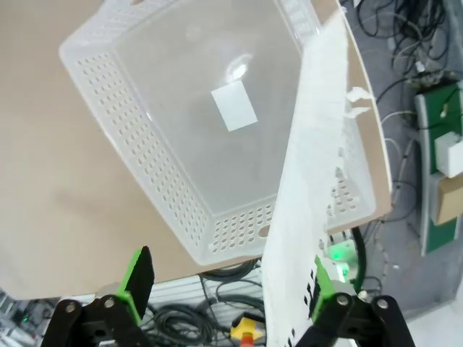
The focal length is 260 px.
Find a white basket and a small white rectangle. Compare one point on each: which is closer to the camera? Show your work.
White basket: at (218, 220), depth ≈ 35.2 cm
Small white rectangle: at (230, 97), depth ≈ 27.3 cm
Depths: 27.3 < 35.2
Closer to the camera: small white rectangle
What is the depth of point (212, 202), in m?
0.347
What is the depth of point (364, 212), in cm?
24.9
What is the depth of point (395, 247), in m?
1.483
